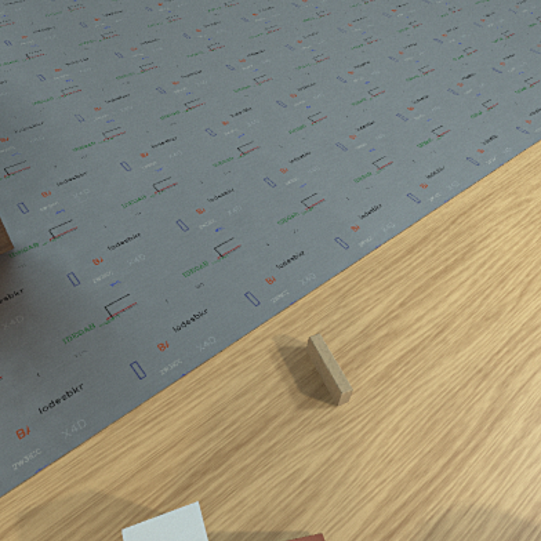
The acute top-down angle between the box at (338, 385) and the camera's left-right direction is 66°.
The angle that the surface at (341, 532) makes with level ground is 0°.
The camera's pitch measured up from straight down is 40°.
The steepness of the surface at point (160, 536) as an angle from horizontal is 0°.
